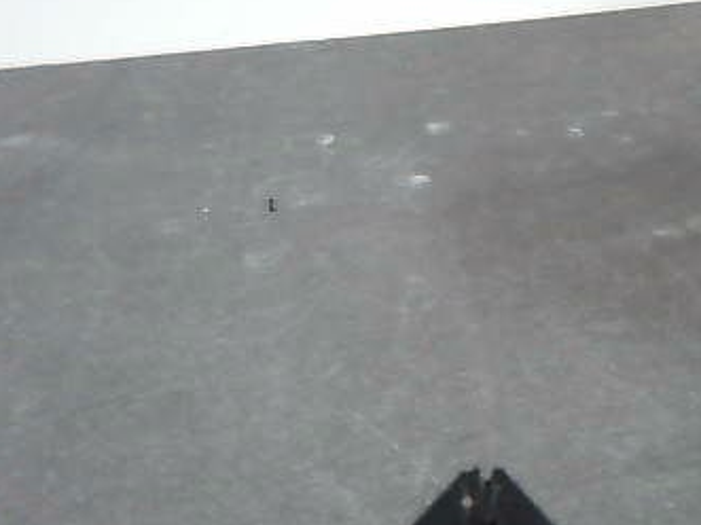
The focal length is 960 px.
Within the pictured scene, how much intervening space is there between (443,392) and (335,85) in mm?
348

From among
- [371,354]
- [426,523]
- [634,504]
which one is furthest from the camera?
[371,354]

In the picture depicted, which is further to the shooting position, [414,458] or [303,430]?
[303,430]

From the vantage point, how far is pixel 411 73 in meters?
0.656

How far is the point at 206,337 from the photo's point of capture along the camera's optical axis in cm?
40.0

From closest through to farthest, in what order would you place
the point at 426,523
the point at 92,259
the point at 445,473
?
1. the point at 426,523
2. the point at 445,473
3. the point at 92,259

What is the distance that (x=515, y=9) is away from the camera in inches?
28.93

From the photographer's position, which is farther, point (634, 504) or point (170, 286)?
point (170, 286)

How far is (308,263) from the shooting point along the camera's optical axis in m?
0.445

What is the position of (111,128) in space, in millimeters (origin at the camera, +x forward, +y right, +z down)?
(626, -145, -82)

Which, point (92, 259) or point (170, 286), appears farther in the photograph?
point (92, 259)

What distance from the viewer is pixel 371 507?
0.301 meters

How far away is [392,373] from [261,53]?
1.387 feet

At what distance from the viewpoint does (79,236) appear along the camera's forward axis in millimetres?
496

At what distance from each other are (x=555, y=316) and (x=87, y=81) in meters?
0.445

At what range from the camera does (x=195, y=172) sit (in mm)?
550

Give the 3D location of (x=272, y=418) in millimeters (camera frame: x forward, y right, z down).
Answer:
(348, -28, 56)

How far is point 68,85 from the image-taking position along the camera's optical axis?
2.326ft

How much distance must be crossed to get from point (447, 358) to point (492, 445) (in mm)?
54

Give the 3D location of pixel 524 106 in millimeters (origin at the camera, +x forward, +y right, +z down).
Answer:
(583, 106, -95)

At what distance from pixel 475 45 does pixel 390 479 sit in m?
0.450

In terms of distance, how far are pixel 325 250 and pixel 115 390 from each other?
121 mm

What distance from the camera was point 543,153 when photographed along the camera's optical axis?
1.711ft
